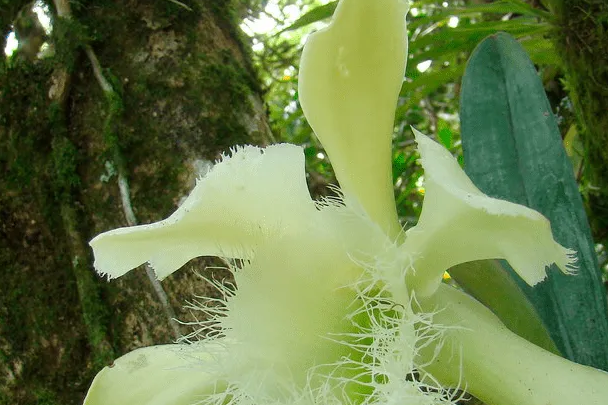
1. Camera-to-green leaf at <536, 183> range? Measure in mm. Leave out the unit.
243
2. what depth is pixel <232, 349> at
Measure in mm. Leave out the unit.
234
3. Compute the depth of pixel <273, 173> in camera coordinates. Measure in mm. Leave out the unit.
220
4. need distance the green leaf at <536, 183> to pixel <161, 11>
Measure in mm. Leave out the unit.
186
5. Estimate depth: pixel <352, 351>. Measure in mm. Leave out the unit.
227
6. Pixel <161, 11> is less than 200 millimetres from camera, true?
No
